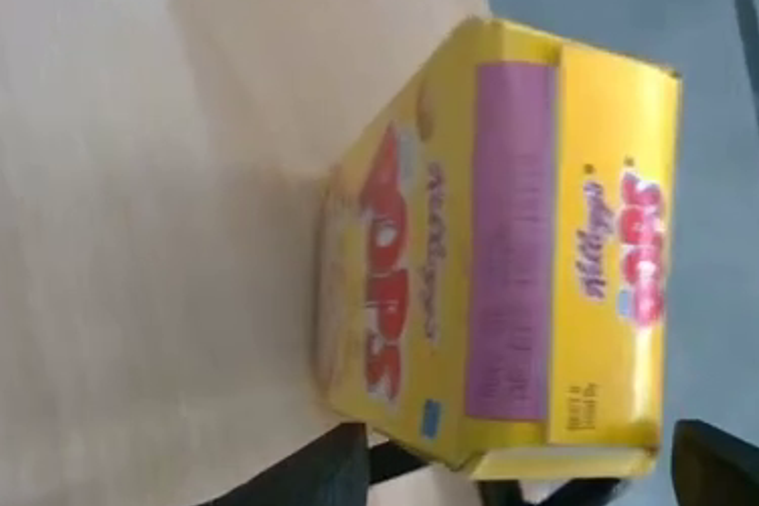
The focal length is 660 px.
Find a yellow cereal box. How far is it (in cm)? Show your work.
Pixel: (496, 241)
Endpoints: (482, 477), (508, 22)
Apparent size = sqrt((508 - 482)**2 + (477 - 22)**2) = 456 px
Actual size ~ 7.1 cm
Depth = focal length * actual size / apparent size = 660 * 7.1 / 456 = 10.3 cm
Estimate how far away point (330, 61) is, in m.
0.21
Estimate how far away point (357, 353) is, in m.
0.16
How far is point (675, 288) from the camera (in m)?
1.54
